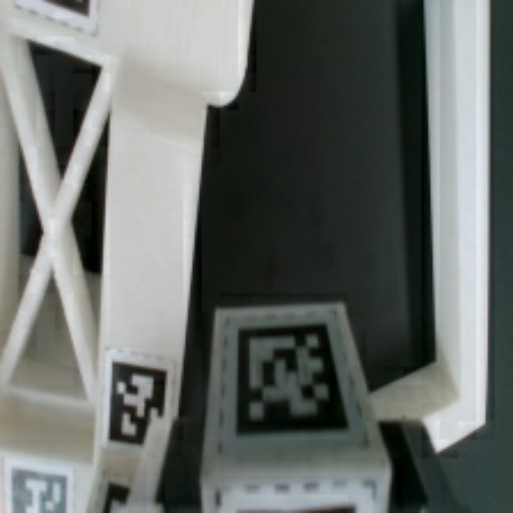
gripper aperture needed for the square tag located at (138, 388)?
That'd be about 26 mm.
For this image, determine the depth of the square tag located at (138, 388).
It's 142 mm away.
